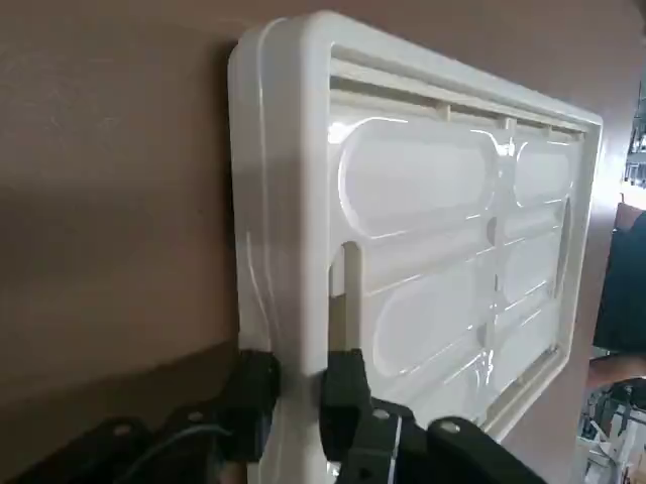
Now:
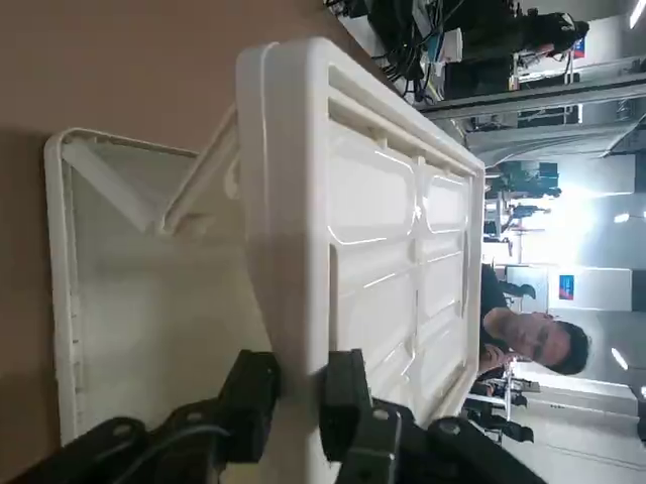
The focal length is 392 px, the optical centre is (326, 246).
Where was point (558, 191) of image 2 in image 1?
out of view
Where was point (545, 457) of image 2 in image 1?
out of view
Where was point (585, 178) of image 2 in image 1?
out of view
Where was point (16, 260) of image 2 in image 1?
[186, 240]
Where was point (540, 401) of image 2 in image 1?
out of view
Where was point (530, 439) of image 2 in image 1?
out of view
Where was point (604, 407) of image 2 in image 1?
out of view
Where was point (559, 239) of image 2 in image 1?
out of view
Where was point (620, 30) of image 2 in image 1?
out of view
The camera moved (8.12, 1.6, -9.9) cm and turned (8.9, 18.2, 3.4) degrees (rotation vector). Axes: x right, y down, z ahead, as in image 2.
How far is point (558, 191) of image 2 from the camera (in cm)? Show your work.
Match in image 1: out of view, so can't triangulate
Estimated depth ≈ 634.1 cm
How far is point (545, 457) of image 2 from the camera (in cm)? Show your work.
Match in image 1: out of view, so can't triangulate
Estimated depth ≈ 612.6 cm
